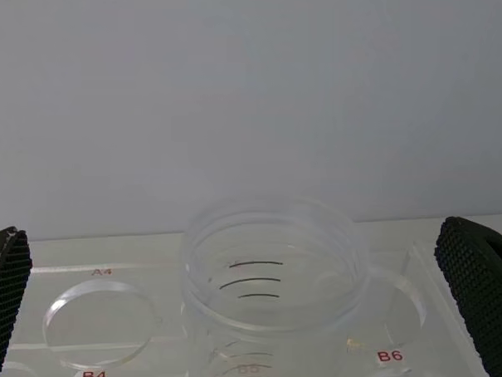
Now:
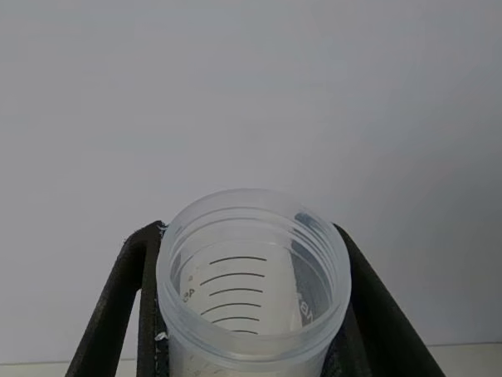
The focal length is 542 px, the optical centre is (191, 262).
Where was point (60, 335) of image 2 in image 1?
[6, 187]
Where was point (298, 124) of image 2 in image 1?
out of view
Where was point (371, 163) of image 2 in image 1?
out of view
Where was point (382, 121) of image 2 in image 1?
out of view
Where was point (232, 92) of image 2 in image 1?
out of view
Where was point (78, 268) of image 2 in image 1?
[17, 43]
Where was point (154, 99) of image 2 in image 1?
out of view
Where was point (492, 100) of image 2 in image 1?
out of view
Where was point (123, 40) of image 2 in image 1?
out of view
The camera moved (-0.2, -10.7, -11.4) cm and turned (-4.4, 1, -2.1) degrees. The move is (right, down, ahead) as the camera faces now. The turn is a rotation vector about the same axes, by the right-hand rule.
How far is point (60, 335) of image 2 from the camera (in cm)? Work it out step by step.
In image 1: (6, 187)
Lens distortion: small
With the camera's turn undone = (6, 187) rotated by (4.4, -1, 2.1) degrees = (-4, 136)
Disparity in y = 136 - 335 = -199 px
Pixels from centre = 136 - 262 = -126 px
Depth = (focal length * move down - pixels from centre * move ahead) / disparity = (542 * (-10.7) - (-126) * (-11.4)) / (-199) = (-5799.4 - 1436.4) / (-199) = -7235.8 / (-199) = 36.4 cm
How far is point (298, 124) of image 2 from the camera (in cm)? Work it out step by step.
In image 1: out of view, so can't triangulate
Estimated depth: about 25.4 cm
